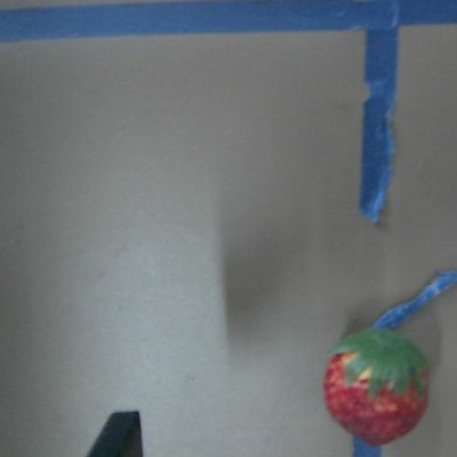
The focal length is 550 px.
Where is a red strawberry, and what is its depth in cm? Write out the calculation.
Location: (376, 374)
Edges: (337, 344), (416, 423)
Size in the image = √((416 − 337)² + (423 − 344)²) = 112 px
Actual size ≈ 3.0 cm
Distance = focal length × actual size ÷ size in the image = 550 × 3.0 ÷ 112 = 14.7 cm
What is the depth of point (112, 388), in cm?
18.9
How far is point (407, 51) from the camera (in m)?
0.166
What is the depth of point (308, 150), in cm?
17.3
